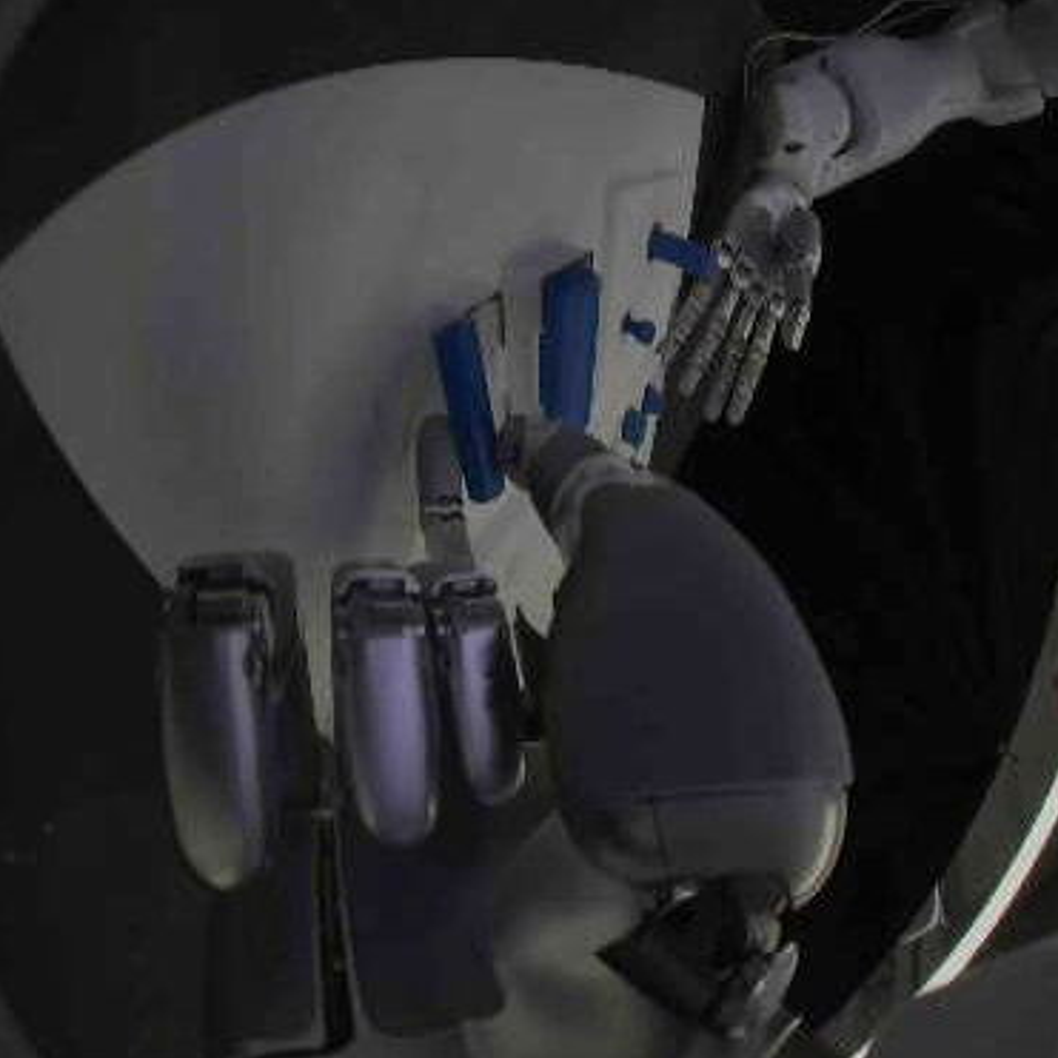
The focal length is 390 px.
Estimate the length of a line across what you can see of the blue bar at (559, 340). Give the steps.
Real size ≈ 2.4 cm
Opposite edges: (540, 339), (594, 342)
Size in pixels = √((594 - 540)² + (342 - 339)²) = 54 px
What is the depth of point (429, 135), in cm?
9.9
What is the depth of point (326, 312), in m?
0.10
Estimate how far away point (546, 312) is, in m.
0.16
